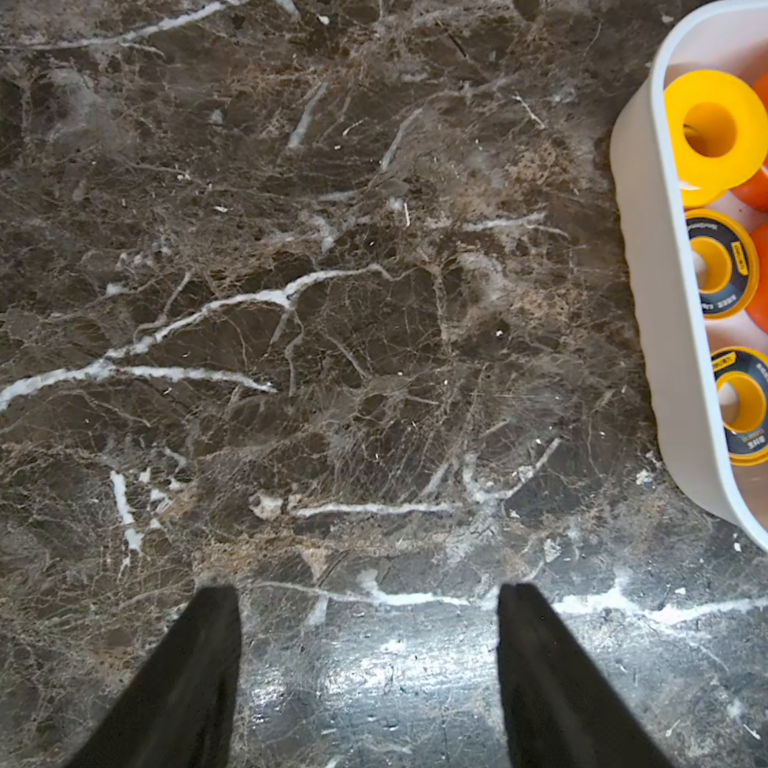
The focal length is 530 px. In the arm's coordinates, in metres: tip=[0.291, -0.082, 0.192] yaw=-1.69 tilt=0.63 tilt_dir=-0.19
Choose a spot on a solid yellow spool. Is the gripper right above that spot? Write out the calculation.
Solid yellow spool: at (714, 108)
Where the gripper would land: (348, 471)
Gap right in the image: about 0.185 m
Gap up in the image: about 0.170 m
Image right, in the arm's axes = (cos(yaw), sin(yaw)) = (cos(-1.69), sin(-1.69)) = (-0.119, -0.993)
Image up, in the arm's axes = (-sin(yaw), cos(yaw)) = (0.993, -0.119)
Move = gap right * image right + gap up * image up = 0.185 * (-0.119, -0.993) + 0.170 * (0.993, -0.119) = (0.147, -0.204) m
Target = tip + move = (0.291, -0.082) + (0.147, -0.204) = (0.438, -0.286) m
Length of the move = sqrt(0.147^2 + (-0.204)^2) = 0.251 m
Lined up (within 0.02 m)? 0.251 >= 0.02, so no
